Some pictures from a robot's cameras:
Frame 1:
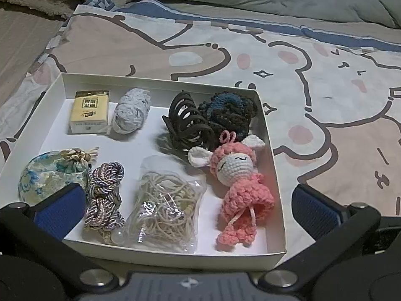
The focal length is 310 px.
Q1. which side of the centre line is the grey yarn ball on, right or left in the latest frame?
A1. left

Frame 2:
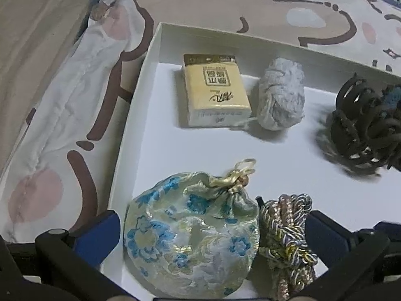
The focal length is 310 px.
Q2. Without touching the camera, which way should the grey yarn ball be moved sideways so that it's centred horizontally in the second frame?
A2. left

